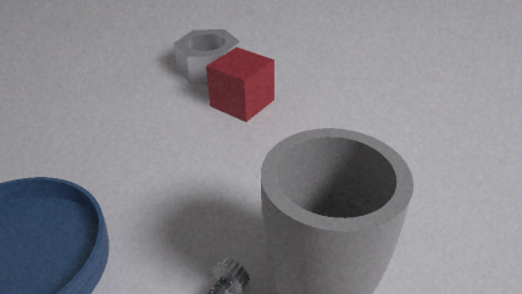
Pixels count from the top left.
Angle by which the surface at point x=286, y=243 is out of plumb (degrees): 1°
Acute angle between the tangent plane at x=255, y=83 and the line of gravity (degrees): 0°
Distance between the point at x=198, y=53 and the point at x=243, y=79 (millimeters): 57 millimeters
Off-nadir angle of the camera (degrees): 51°
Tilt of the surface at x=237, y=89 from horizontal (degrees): 90°
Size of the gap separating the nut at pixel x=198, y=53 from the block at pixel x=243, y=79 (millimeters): 10 millimeters
